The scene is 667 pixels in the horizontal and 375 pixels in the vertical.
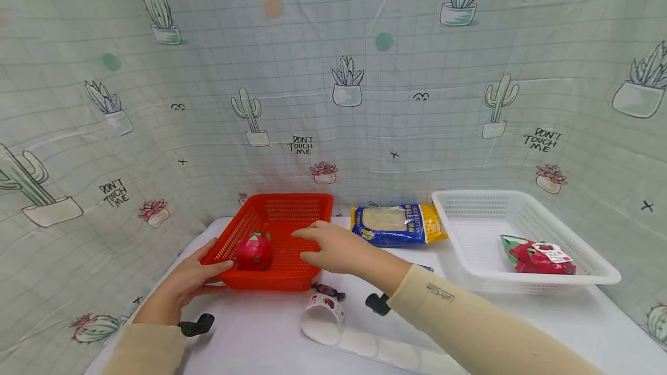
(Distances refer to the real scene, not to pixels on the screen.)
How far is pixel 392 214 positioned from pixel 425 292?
1.415 ft

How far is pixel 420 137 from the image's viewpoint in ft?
2.160

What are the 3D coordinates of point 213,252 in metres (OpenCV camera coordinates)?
(-0.264, 0.163, 0.578)

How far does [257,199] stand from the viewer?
80.5 cm

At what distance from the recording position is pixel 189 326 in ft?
1.455

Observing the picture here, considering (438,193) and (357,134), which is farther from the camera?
(438,193)

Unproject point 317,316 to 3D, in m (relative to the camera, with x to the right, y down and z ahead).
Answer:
(-0.025, 0.287, 0.514)

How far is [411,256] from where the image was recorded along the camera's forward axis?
670 millimetres

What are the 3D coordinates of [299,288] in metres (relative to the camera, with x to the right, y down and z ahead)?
(-0.066, 0.244, 0.559)

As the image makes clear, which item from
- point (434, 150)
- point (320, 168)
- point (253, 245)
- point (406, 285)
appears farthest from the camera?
point (320, 168)

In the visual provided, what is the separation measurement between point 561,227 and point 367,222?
46.0cm

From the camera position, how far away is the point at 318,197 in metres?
0.774

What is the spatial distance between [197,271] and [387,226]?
482 mm

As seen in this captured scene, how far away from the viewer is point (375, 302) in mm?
413

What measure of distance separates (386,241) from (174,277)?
0.490m

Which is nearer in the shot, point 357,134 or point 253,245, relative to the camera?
point 253,245

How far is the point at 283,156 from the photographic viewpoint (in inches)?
28.25

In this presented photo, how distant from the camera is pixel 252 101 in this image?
62.0 cm

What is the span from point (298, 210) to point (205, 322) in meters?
0.409

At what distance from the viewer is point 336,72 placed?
59.6 cm

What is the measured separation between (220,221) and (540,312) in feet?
2.852

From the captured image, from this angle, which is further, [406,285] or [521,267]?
[521,267]

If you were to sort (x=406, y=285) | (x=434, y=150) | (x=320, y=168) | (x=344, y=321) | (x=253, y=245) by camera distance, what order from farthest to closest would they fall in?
(x=320, y=168), (x=434, y=150), (x=253, y=245), (x=344, y=321), (x=406, y=285)
